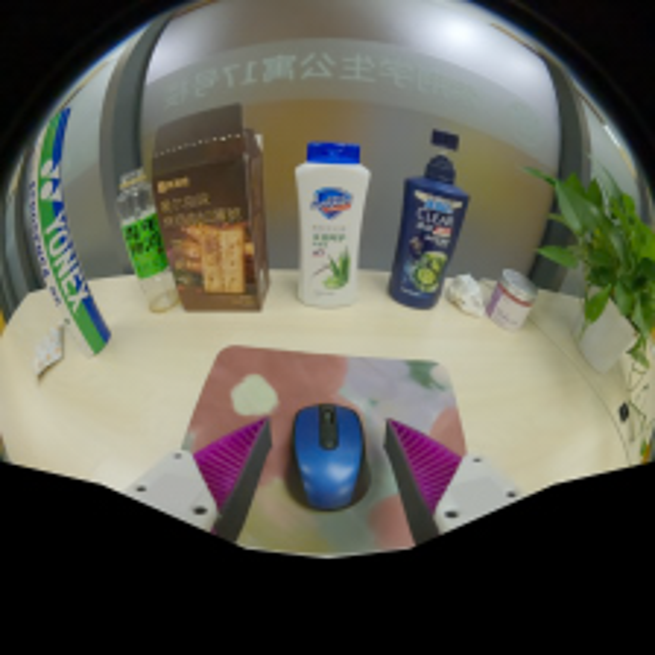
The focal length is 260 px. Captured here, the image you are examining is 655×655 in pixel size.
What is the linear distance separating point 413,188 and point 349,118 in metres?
0.218

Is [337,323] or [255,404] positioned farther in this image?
[337,323]

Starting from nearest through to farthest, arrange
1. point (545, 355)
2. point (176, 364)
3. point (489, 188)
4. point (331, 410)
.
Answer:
point (331, 410) < point (176, 364) < point (545, 355) < point (489, 188)

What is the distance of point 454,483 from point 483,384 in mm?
212

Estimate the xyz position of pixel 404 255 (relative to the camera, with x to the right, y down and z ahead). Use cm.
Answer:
(9.7, -8.9, 30.5)

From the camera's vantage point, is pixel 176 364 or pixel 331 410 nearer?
pixel 331 410

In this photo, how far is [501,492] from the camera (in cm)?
6.3

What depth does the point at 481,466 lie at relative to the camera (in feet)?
0.286

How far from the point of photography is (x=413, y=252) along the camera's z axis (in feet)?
0.960

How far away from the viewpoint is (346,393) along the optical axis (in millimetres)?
240

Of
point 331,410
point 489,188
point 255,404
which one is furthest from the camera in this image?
point 489,188

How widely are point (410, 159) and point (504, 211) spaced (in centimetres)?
24.5

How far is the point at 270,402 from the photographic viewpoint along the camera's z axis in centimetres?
22.9

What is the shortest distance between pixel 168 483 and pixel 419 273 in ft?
1.059

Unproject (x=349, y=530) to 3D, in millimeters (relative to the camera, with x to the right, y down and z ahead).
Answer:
(16, 152, 144)

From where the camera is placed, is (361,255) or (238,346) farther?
(361,255)

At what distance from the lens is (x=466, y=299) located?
33.4 cm

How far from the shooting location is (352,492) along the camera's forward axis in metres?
0.152

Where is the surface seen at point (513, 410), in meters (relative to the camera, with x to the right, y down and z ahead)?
(0.209, 0.095, 0.219)

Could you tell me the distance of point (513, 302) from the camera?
11.51 inches

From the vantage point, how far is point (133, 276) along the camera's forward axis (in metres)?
0.410

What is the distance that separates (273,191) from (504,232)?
0.503 meters

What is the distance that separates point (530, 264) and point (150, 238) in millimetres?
797
